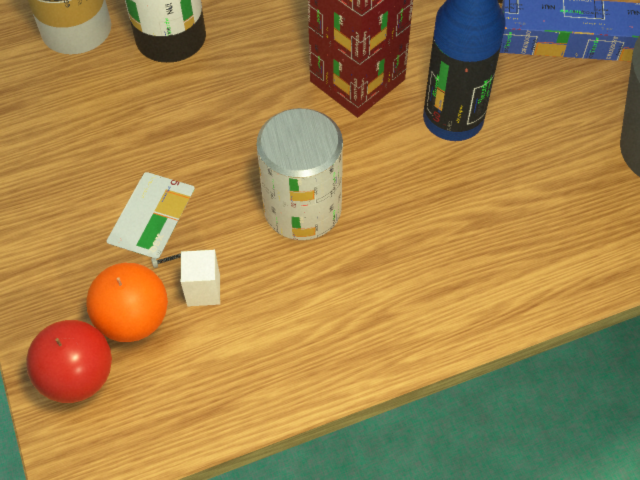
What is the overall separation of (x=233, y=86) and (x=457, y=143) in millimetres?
238

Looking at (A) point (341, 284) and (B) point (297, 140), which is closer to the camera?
(B) point (297, 140)

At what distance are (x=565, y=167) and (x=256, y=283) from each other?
0.324m

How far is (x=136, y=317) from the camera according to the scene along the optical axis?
794mm

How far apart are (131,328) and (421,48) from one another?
1.445ft

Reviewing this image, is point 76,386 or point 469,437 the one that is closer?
point 76,386

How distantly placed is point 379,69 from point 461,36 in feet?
0.399

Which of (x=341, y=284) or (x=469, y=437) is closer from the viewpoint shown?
(x=341, y=284)

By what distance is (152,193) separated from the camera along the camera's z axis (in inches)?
36.20

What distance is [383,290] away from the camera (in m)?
0.863

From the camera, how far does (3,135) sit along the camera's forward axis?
0.958 metres

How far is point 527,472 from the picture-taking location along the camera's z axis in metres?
1.599

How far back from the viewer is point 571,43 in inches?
38.85

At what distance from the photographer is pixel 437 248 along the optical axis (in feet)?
2.906

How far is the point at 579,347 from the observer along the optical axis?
171.6cm

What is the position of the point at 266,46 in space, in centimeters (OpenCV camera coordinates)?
(-5.7, -20.6, 101.7)

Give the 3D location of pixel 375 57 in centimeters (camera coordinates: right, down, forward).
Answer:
(5.3, -17.4, 91.1)
